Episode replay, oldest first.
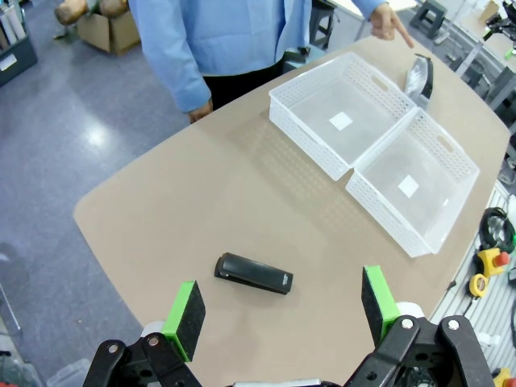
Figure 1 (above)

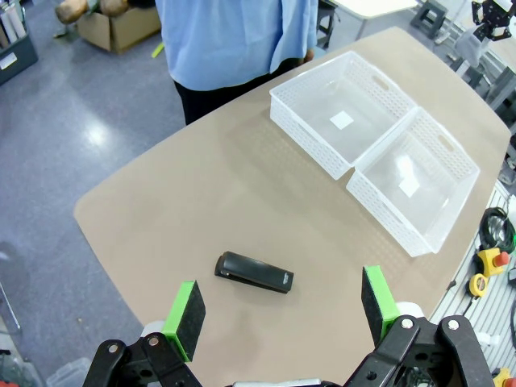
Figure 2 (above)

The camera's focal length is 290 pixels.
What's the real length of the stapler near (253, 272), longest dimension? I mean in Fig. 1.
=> ~0.12 m.
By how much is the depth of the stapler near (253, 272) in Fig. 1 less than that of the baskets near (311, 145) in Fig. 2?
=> 0.13 m.
